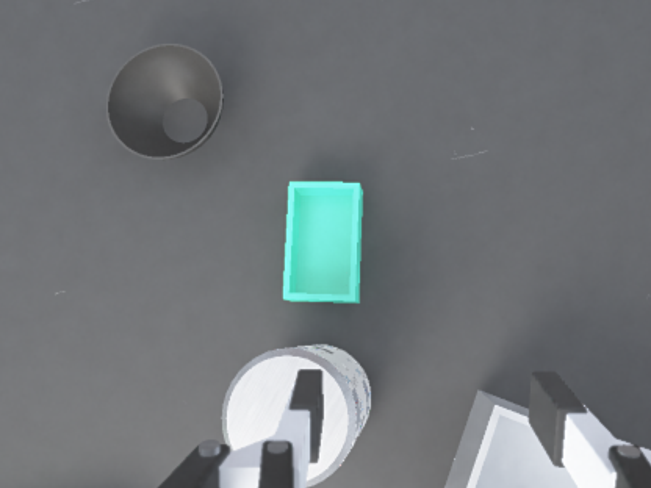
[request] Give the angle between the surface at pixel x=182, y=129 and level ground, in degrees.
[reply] 0
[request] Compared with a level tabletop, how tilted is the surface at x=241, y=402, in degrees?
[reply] 0
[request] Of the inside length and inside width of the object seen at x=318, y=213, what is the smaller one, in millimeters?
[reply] 42
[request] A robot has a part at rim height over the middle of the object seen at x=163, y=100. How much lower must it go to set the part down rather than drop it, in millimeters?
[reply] 39
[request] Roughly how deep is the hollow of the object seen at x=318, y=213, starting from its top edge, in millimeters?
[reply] 22
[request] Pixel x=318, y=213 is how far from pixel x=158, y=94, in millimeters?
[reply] 159
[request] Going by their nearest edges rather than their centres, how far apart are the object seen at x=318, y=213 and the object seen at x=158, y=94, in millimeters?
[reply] 66
